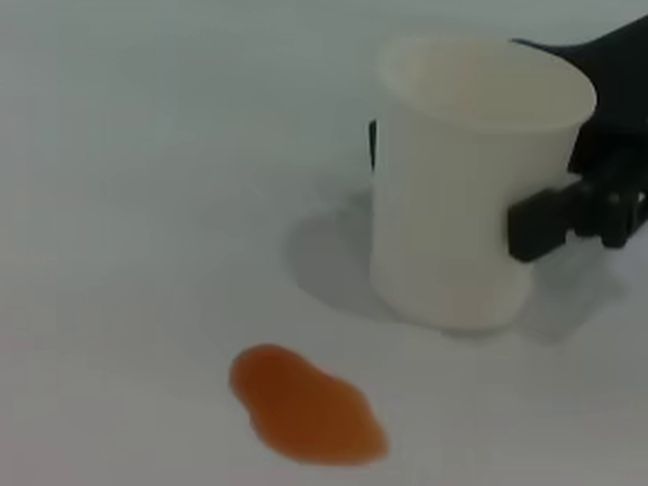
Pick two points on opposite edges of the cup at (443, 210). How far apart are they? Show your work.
True size ~ 10.0 cm
Endpoints: (408, 316), (500, 39)
Size in the image = sqrt((500 - 408)**2 + (316 - 39)**2) = 292 px
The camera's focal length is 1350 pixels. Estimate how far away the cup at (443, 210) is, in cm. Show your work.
Depth = focal length * true size / size in the image = 1350 * 10.0 / 292 = 46.2 cm
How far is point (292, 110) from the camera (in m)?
0.577
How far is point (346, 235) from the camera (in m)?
0.493
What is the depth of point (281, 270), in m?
0.465
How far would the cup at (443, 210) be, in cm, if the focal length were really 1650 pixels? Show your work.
Depth = focal length * true size / size in the image = 1650 * 10.0 / 292 = 56.5 cm
